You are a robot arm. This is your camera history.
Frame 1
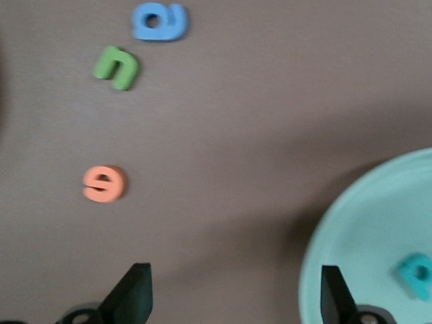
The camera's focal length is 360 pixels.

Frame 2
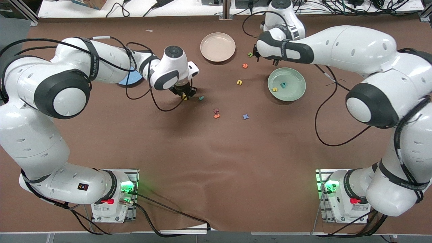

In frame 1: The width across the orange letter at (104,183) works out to 2.8 cm.
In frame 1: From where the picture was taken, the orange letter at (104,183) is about 24.6 cm away.
